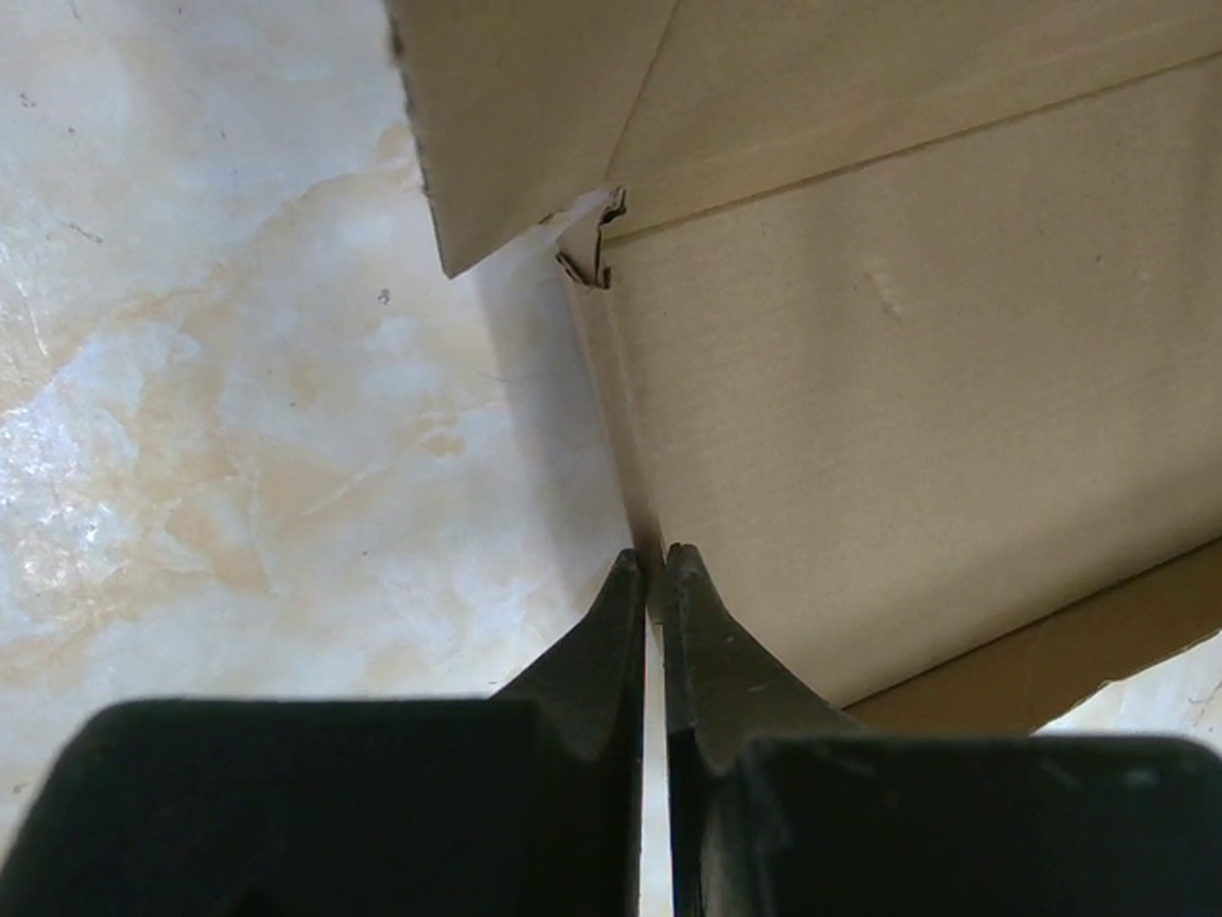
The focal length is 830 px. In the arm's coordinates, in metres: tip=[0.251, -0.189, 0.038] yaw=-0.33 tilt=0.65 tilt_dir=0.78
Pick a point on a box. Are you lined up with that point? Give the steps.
Box: at (1009, 396)
Where the gripper would land if it went straight down: (630, 528)
Gap right in the image ≈ 0.092 m
Gap up in the image ≈ 0.020 m
Image right, in the arm's axes = (cos(yaw), sin(yaw)) = (cos(-0.33), sin(-0.33)) = (0.946, -0.324)
Image up, in the arm's axes = (-sin(yaw), cos(yaw)) = (0.324, 0.946)
Move = gap right × image right + gap up × image up = 0.092 × (0.946, -0.324) + 0.020 × (0.324, 0.946) = (0.094, -0.011) m
Target = tip + move = (0.251, -0.189) + (0.094, -0.011) = (0.345, -0.200) m
Distance to move = √(0.094² + (-0.011)²) = 0.095 m
Lined up (within 0.02 m)? 0.095 ≥ 0.02, so no
